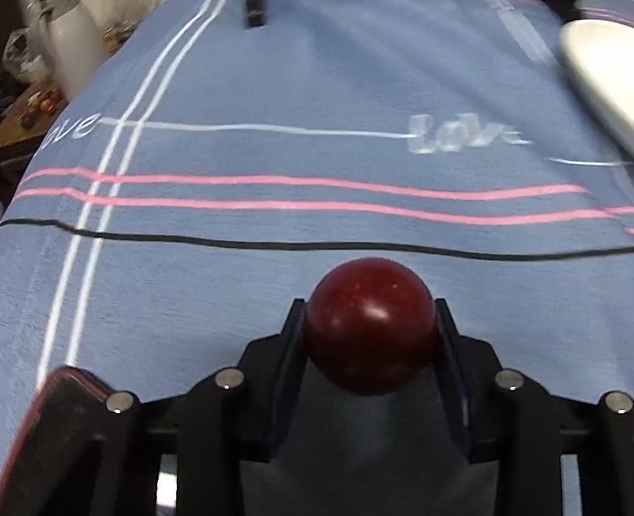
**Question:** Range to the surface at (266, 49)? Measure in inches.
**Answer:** It's 9.7 in away.

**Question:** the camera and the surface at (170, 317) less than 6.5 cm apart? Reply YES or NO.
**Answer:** NO

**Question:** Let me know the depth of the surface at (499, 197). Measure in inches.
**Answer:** Roughly 6.4 in from the viewpoint.

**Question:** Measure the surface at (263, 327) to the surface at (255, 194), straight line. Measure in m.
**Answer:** roughly 0.063 m

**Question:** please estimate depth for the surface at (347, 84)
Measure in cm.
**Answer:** Depth: 21.4 cm.

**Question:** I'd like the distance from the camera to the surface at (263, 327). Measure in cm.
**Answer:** The depth is 14.2 cm.

